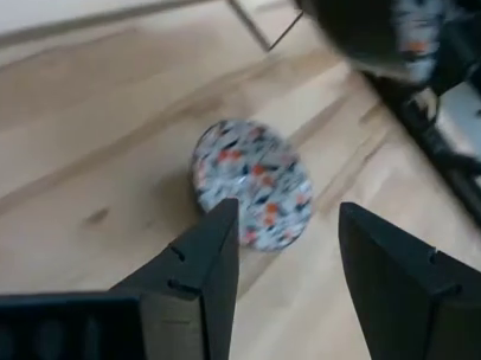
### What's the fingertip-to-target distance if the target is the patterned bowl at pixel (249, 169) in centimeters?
27.4 centimetres

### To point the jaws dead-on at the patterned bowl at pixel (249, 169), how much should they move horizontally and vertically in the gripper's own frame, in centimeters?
left by 2.1 centimetres and down by 9.3 centimetres

